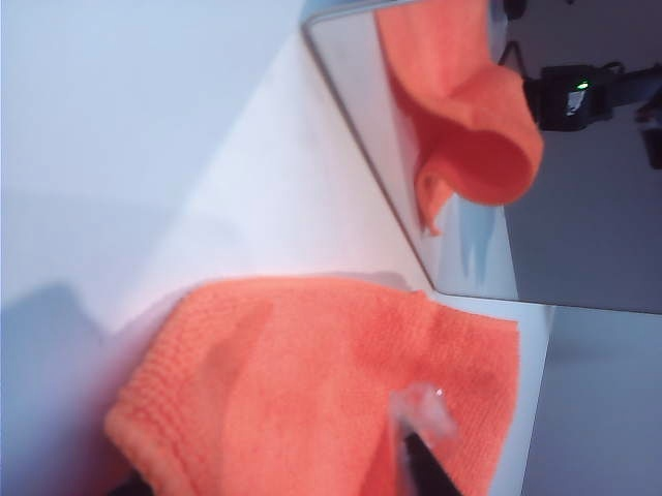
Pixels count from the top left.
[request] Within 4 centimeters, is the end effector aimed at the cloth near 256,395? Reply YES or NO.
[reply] YES
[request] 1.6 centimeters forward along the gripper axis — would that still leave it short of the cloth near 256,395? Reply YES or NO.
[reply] YES
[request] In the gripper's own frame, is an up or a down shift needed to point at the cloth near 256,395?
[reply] down
